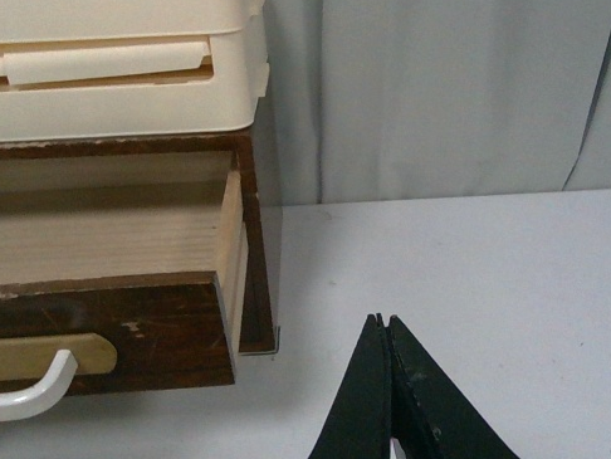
Pick the farther one: the spot at x=127, y=361 or the spot at x=592, y=361. It would be the spot at x=592, y=361.
Does the spot at x=595, y=386 appear deeper in the image than the spot at x=332, y=431? (Y/N) Y.
I'd like the distance from the camera to the spot at x=482, y=316. (in cm) 51.8 centimeters, roughly.
Please compute the straight-line distance between the spot at x=595, y=386 and the spot at x=592, y=361. (in cm) 3.1 centimeters
How far away does the spot at x=137, y=122 sit from the point where this was shot, in cm? 35.2 centimeters, roughly.
Distance from the spot at x=482, y=316 to the spot at x=137, y=122, in cm? 38.2 centimeters or so.
What's the distance from my viewpoint to the spot at x=1, y=336, in cm? That's 26.1 centimeters.
